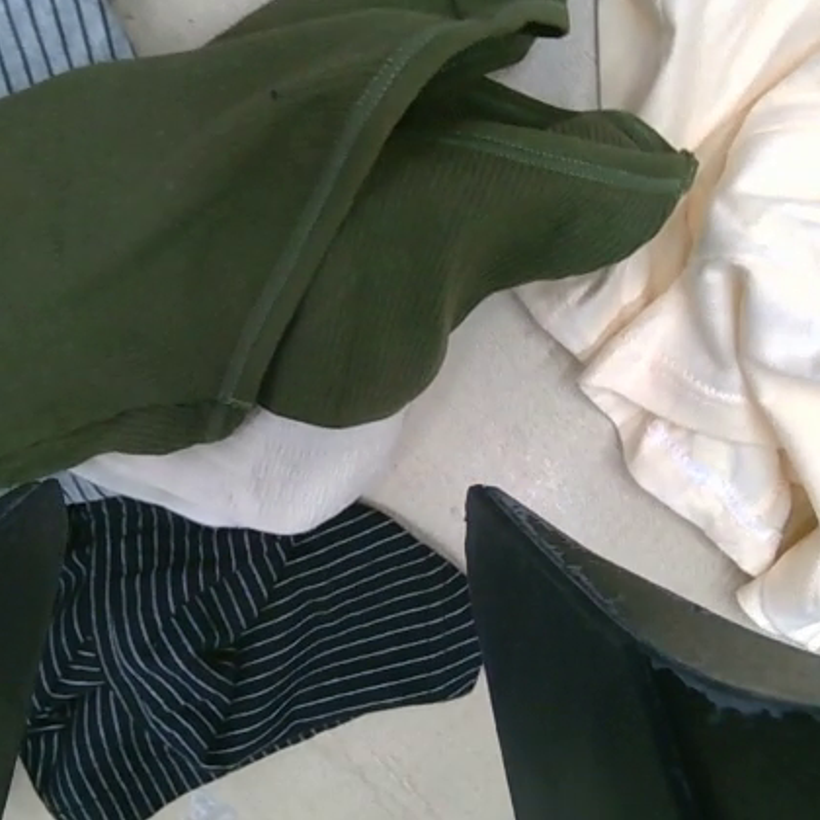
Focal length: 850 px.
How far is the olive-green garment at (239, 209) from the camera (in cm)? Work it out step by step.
Physical size ~ 9.2 cm
Opposite edges: (170, 55), (337, 425)
Apparent size = sqrt((337 - 170)**2 + (425 - 55)**2) = 406 px
Depth = focal length * physical size / apparent size = 850 * 9.2 / 406 = 19.3 cm
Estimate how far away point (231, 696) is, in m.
0.28
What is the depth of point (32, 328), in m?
0.20
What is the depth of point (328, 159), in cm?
18.0
